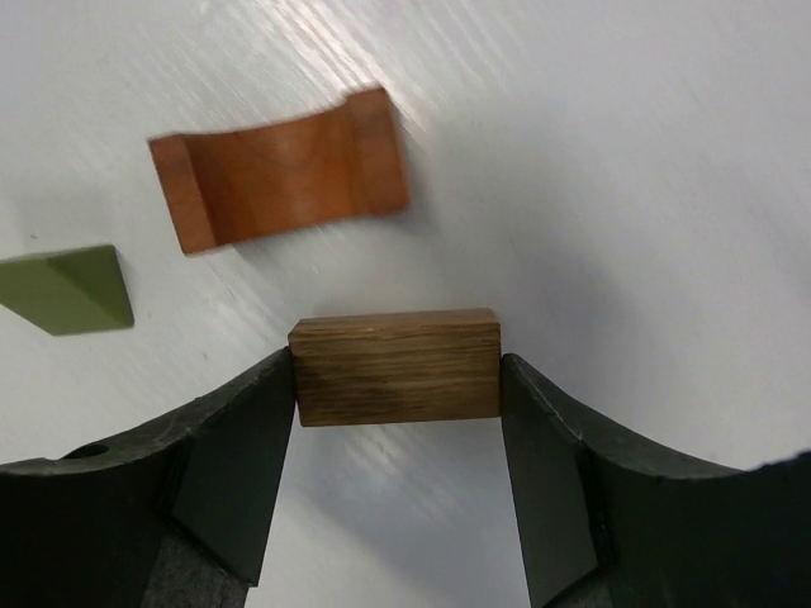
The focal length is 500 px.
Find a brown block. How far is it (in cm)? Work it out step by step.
Pixel: (407, 366)
Edges: (393, 315), (399, 422)
Size in the image = sqrt((399 - 393)^2 + (422 - 315)^2) = 107 px
True size: about 3.3 cm
Depth = focal length * true size / size in the image = 500 * 3.3 / 107 = 15.4 cm
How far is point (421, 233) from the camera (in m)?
0.15
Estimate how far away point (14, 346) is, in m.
0.17
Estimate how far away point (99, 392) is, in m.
0.17
